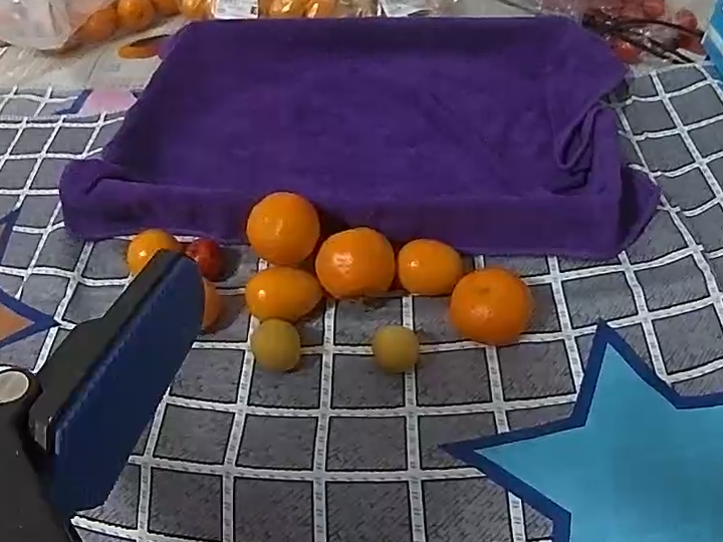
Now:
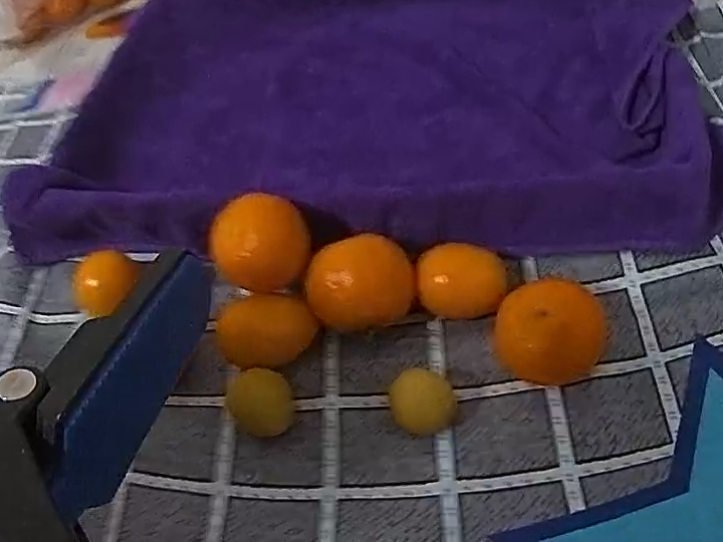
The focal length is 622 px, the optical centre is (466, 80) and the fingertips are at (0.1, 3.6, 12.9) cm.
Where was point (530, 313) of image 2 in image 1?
[476, 292]
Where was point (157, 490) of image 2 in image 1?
[190, 409]
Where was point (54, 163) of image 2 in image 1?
[107, 158]
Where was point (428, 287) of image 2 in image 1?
[404, 269]
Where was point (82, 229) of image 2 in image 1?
[130, 213]
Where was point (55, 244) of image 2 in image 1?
[104, 224]
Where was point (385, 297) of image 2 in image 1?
[374, 274]
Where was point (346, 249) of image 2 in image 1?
[348, 237]
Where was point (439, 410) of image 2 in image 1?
[407, 357]
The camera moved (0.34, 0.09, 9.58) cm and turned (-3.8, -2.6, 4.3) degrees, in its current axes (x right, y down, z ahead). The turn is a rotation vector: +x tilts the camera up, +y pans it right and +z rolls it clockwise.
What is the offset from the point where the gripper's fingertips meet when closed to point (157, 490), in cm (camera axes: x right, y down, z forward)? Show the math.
In image 1: (190, 409)
Lens distortion: too large to triangulate
Depth by eye ≈ 17.4 cm
Right of the camera ≈ -11.6 cm
Down from the camera ≈ 15.4 cm
From the fingertips = (right, down, depth) - fingertips = (-11.6, 15.4, 17.4) - (0.1, 3.6, 12.9) = (-11.7, 11.8, 4.5) cm
Would the fingertips close on that exact spot? no
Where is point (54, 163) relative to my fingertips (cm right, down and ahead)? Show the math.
In image 1: (107, 158)
Lens distortion: too large to triangulate
Depth by eye ≈ 27.3 cm
Right of the camera ≈ -21.7 cm
Down from the camera ≈ 4.4 cm
From the fingertips = (right, down, depth) - fingertips = (-21.7, 4.4, 27.3) - (0.1, 3.6, 12.9) = (-21.8, 0.8, 14.4) cm
Would the fingertips close on that exact spot? no
